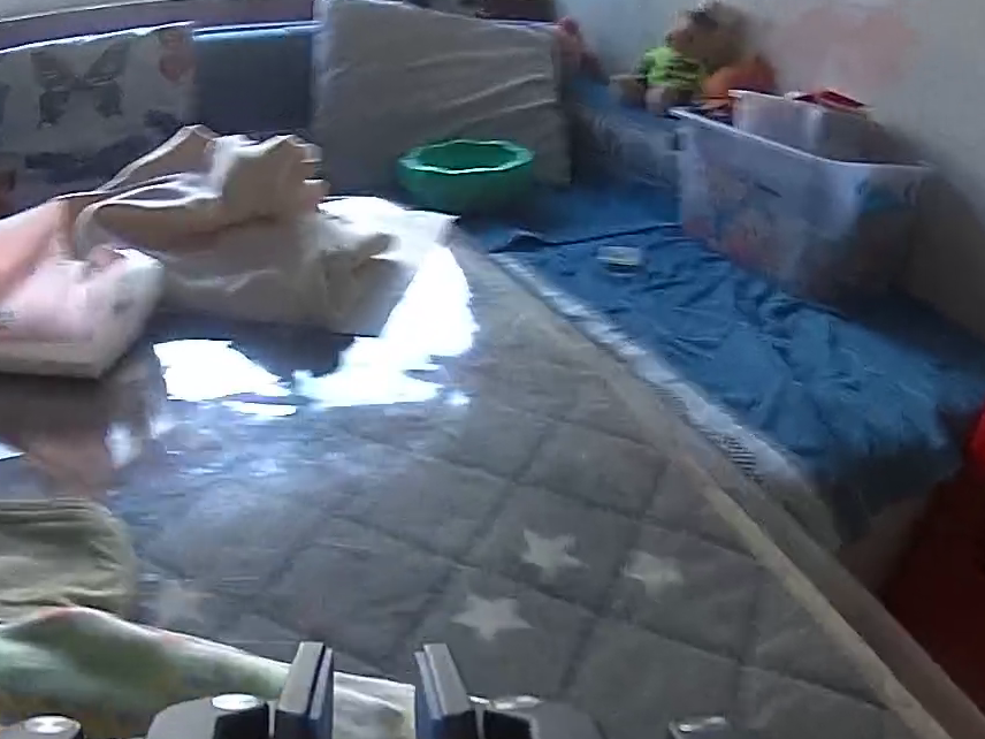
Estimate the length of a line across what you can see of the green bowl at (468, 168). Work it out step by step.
Real span ≈ 27.1 cm
Opposite edges: (397, 177), (533, 177)
Apparent span = 533 - 397 = 136 px
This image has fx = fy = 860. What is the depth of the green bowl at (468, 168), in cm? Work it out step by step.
Depth = focal length · real span / apparent span = 860 · 27.1 / 136 = 171.4 cm
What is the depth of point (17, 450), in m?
0.351
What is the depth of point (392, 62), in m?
1.806
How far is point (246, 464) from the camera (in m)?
0.340
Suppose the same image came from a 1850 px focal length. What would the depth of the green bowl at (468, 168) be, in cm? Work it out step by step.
Depth = focal length · real span / apparent span = 1850 · 27.1 / 136 = 368.6 cm
